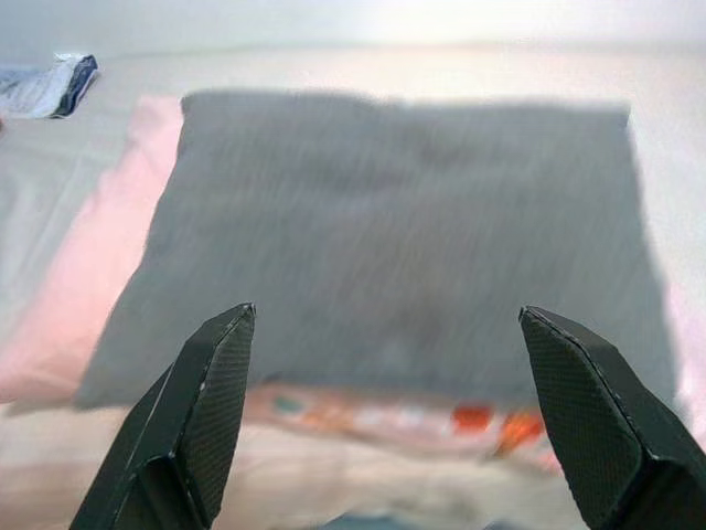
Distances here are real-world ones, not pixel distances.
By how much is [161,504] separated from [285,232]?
0.208m

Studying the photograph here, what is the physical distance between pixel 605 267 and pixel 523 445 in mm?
134

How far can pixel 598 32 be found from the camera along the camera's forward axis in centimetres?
90.6

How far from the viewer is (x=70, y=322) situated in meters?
0.361

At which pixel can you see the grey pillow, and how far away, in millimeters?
(397, 232), 265 millimeters

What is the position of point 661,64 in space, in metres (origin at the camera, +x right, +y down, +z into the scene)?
(0.588, -0.368, 0.844)

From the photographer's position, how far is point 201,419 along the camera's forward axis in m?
0.075

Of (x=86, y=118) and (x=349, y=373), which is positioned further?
(x=86, y=118)

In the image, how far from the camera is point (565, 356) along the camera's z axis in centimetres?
9.0

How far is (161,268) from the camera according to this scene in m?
0.271

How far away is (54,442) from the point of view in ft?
1.254

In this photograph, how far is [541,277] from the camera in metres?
0.258

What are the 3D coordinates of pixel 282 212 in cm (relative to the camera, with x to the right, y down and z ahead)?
(-4.2, -2.8, 27.3)

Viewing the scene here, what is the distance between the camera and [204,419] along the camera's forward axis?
0.250ft

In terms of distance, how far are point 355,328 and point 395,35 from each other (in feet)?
2.688

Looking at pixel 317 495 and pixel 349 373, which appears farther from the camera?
pixel 317 495

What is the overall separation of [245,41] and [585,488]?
99.1cm

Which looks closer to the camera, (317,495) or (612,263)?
(612,263)
